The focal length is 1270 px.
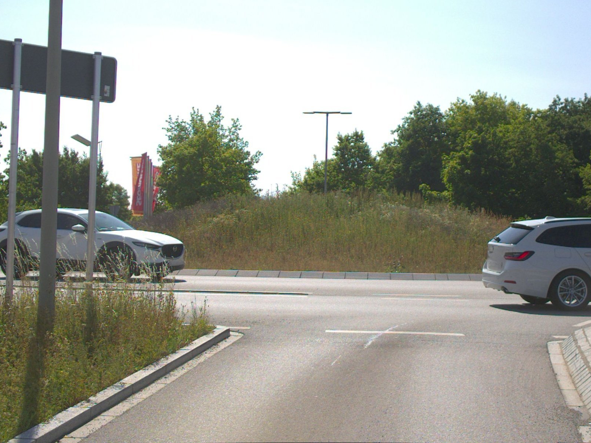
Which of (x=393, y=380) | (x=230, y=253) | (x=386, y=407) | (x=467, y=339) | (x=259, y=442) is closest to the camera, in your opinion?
(x=259, y=442)

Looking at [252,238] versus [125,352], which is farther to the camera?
[252,238]

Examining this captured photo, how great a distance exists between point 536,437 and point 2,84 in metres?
7.20

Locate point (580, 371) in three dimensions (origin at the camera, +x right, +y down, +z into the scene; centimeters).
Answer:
(266, 139, 1182)

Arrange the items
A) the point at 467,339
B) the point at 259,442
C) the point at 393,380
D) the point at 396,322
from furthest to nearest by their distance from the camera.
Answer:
the point at 396,322 → the point at 467,339 → the point at 393,380 → the point at 259,442

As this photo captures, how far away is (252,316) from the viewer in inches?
670

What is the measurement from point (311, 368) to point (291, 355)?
0.94 m

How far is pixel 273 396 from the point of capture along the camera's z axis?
32.1 ft

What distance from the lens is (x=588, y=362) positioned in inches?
467

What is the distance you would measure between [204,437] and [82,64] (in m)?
6.59

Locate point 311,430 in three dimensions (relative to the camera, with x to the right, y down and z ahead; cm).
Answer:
(11, 139, 850)

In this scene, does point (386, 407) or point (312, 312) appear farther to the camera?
point (312, 312)

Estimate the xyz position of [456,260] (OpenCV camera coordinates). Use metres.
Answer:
(4.39, 1.05, 34.47)

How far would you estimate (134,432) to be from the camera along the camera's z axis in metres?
8.31

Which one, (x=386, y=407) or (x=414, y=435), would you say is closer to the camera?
(x=414, y=435)

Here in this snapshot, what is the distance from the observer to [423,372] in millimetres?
11506

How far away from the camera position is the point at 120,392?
9.48 metres

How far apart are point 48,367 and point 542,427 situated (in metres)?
3.50

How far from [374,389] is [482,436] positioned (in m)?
2.07

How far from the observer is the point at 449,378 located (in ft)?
36.9

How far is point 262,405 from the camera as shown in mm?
9467

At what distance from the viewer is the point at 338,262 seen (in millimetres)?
33796

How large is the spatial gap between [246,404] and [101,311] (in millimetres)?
3219
